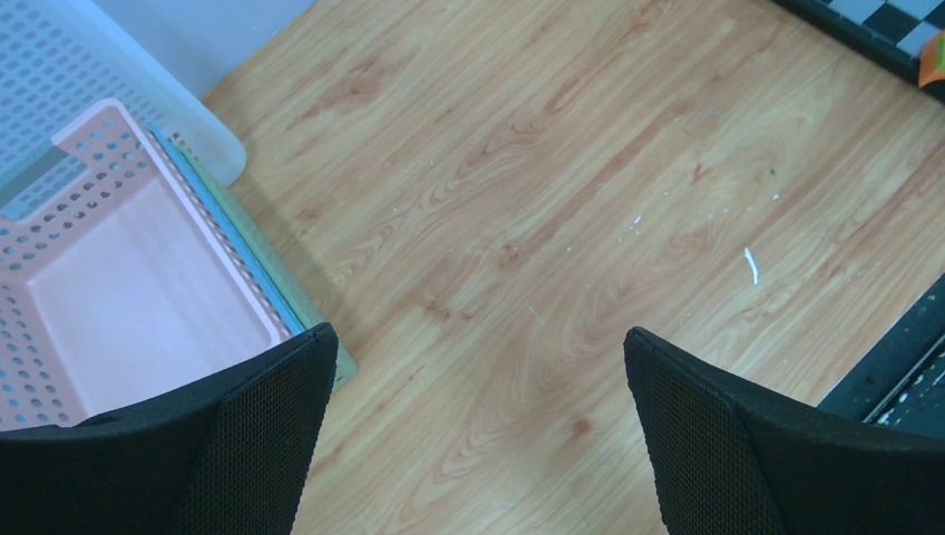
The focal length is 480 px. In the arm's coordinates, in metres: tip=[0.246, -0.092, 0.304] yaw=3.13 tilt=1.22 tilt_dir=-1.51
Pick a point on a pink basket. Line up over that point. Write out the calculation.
Pink basket: pixel (136, 307)
Spot straight below the gripper: (543, 404)
Error right in the image: about -0.363 m
Error up in the image: about 0.074 m
Image right, in the arm's axes = (cos(yaw), sin(yaw)) = (cos(3.13), sin(3.13)) = (-1.000, 0.012)
Image up, in the arm's axes = (-sin(yaw), cos(yaw)) = (-0.012, -1.000)
Move = error right * image right + error up * image up = -0.363 * (-1.000, 0.012) + 0.074 * (-0.012, -1.000) = (0.362, -0.078) m
Target = tip + move = (0.246, -0.092) + (0.362, -0.078) = (0.608, -0.170) m
Length of the move = sqrt(0.362^2 + (-0.078)^2) = 0.370 m
Lined up to begin with (within 0.02 m)? 0.370 >= 0.02, so no
